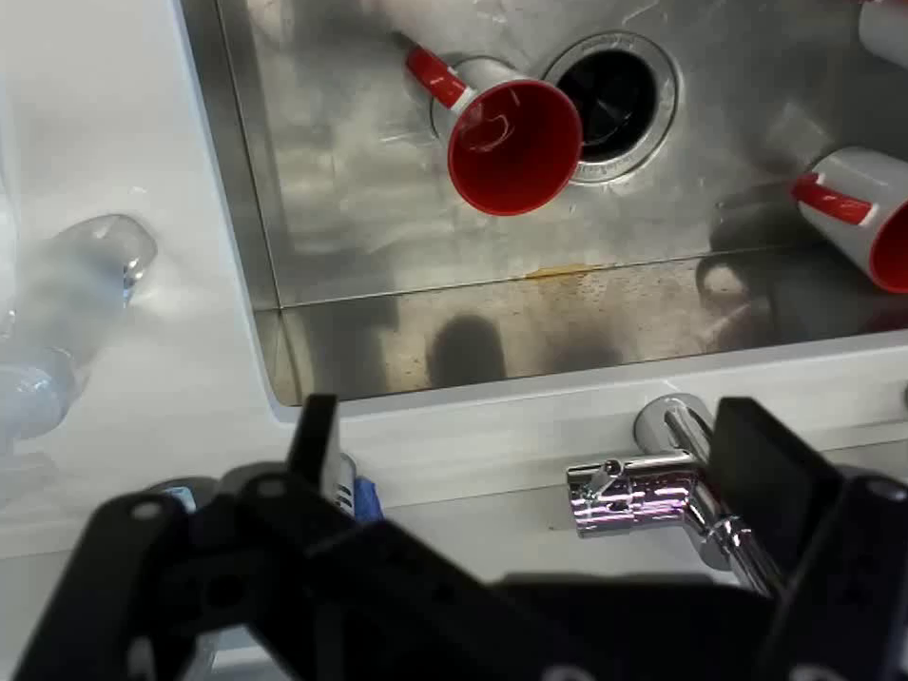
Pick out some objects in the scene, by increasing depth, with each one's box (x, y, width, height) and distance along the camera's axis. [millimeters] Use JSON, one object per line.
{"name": "chrome faucet", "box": [567, 394, 215, 202], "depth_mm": 429}
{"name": "red and white mug", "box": [407, 46, 175, 170], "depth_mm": 527}
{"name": "metal sink drain", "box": [545, 32, 133, 151], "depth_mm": 544}

